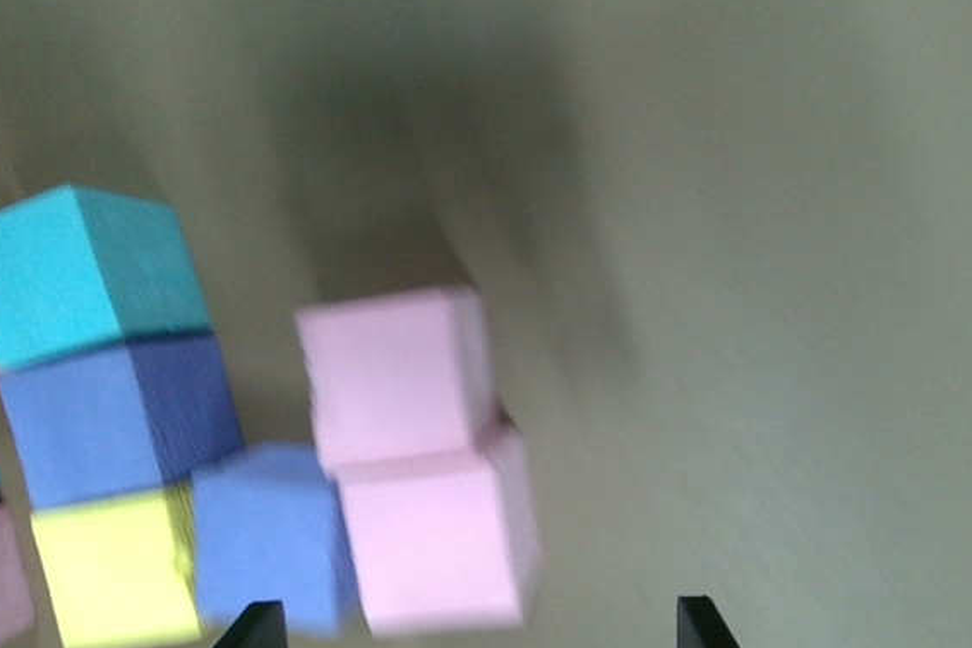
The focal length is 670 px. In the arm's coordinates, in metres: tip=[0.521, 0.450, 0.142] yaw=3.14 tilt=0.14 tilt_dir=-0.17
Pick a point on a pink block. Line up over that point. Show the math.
Pink block: pixel (398, 364)
Going straight down, the gripper lands at: (544, 467)
Error right in the image ≈ -0.045 m
Error up in the image ≈ 0.053 m
Image right, in the arm's axes = (cos(yaw), sin(yaw)) = (cos(3.14), sin(3.14)) = (-1.000, 0.002)
Image up, in the arm's axes = (-sin(yaw), cos(yaw)) = (-0.002, -1.000)
Move = error right × image right + error up × image up = -0.045 × (-1.000, 0.002) + 0.053 × (-0.002, -1.000) = (0.045, -0.053) m
New position = tip + move = (0.521, 0.450) + (0.045, -0.053) = (0.566, 0.397) m
Length of the move = √(0.045² + (-0.053)²) = 0.070 m
Lined up before the move (within 0.02 m)? 0.070 ≥ 0.02, so no
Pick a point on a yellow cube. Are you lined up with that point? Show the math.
Yellow cube: pixel (117, 556)
Going straight down, the gripper lands at: (544, 467)
Error right in the image ≈ -0.168 m
Error up in the image ≈ -0.025 m
Image right, in the arm's axes = (cos(yaw), sin(yaw)) = (cos(3.14), sin(3.14)) = (-1.000, 0.002)
Image up, in the arm's axes = (-sin(yaw), cos(yaw)) = (-0.002, -1.000)
Move = error right × image right + error up × image up = -0.168 × (-1.000, 0.002) + (-0.025) × (-0.002, -1.000) = (0.168, 0.025) m
New position = tip + move = (0.521, 0.450) + (0.168, 0.025) = (0.689, 0.475) m
Length of the move = √(0.168² + 0.025²) = 0.170 m
Lined up (within 0.02 m)? 0.170 ≥ 0.02, so no
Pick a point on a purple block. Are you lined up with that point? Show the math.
Purple block: pixel (2, 595)
Going straight down, the gripper lands at: (544, 467)
Error right in the image ≈ -0.275 m
Error up in the image ≈ -0.068 m
Image right, in the arm's axes = (cos(yaw), sin(yaw)) = (cos(3.14), sin(3.14)) = (-1.000, 0.002)
Image up, in the arm's axes = (-sin(yaw), cos(yaw)) = (-0.002, -1.000)
Move = error right × image right + error up × image up = -0.275 × (-1.000, 0.002) + (-0.068) × (-0.002, -1.000) = (0.275, 0.067) m
New position = tip + move = (0.521, 0.450) + (0.275, 0.067) = (0.796, 0.517) m
Length of the move = √(0.275² + 0.067²) = 0.283 m
Lined up (within 0.02 m)? 0.283 ≥ 0.02, so no
